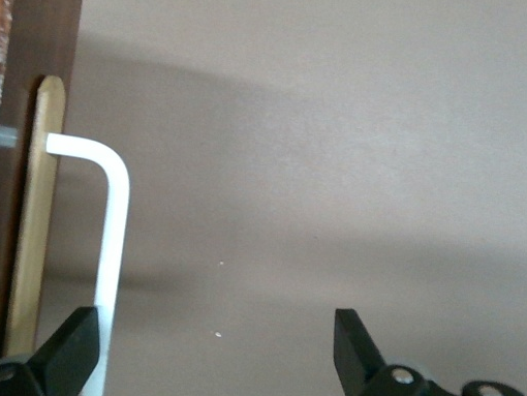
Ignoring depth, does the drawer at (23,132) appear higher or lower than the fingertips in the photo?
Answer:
Higher
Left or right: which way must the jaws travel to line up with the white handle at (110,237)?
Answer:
Left
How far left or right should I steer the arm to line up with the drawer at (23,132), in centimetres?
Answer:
Left: 5.8 cm
